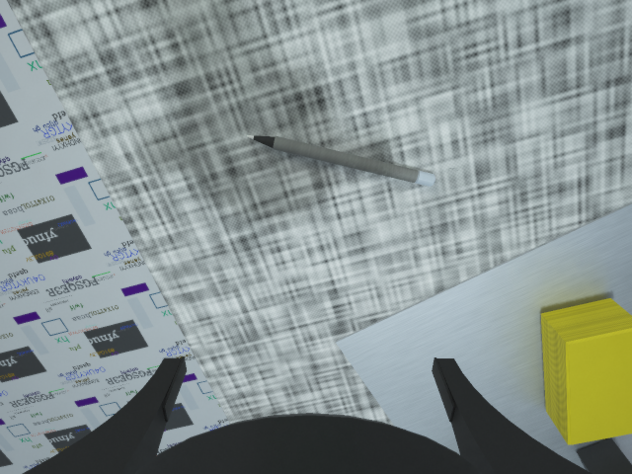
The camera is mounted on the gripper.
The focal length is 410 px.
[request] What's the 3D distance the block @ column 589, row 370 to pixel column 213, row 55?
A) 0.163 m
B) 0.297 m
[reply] B
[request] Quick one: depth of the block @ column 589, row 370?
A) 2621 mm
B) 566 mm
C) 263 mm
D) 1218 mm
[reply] C
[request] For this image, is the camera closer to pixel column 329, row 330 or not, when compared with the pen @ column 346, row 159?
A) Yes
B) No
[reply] B
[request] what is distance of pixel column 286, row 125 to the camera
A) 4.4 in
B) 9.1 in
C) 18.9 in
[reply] B
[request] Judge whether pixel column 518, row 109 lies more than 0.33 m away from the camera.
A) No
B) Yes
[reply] A
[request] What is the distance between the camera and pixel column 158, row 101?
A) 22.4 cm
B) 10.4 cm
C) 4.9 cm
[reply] A
